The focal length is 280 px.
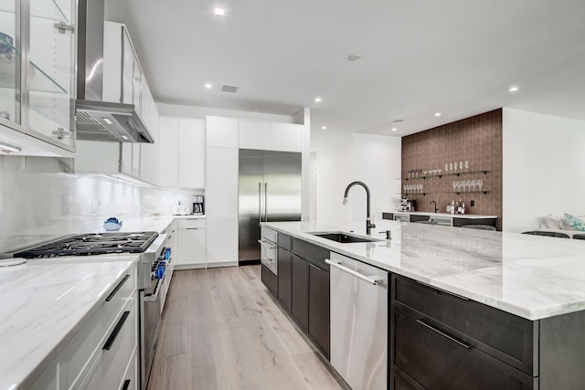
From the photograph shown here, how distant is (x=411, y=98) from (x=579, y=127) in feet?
14.7

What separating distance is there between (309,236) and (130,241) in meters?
1.27

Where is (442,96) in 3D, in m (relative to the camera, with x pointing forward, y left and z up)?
(4.76, -2.51, 1.65)

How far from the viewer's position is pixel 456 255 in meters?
1.51

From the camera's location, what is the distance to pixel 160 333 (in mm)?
2521

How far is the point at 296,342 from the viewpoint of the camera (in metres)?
2.37

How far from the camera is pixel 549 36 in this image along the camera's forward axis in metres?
3.01

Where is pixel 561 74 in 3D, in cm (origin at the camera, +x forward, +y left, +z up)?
(390, -369, 166)

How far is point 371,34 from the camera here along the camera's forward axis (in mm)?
2998

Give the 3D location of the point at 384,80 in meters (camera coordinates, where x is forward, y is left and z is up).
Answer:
(4.20, -1.36, 1.69)

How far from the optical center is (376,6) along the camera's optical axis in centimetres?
256

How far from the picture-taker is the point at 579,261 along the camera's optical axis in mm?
1346

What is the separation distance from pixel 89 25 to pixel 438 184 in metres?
6.82

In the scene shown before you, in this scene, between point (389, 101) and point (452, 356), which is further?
point (389, 101)

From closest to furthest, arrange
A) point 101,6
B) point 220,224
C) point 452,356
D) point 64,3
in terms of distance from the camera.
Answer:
point 452,356 < point 64,3 < point 101,6 < point 220,224

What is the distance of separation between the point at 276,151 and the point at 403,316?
437cm

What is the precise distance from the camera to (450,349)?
1037mm

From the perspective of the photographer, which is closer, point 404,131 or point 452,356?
point 452,356

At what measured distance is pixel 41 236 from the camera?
1.71m

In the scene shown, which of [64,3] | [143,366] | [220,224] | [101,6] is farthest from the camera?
[220,224]

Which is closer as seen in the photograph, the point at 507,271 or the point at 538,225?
the point at 507,271

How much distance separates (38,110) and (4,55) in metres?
0.22

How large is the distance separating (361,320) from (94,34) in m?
2.68
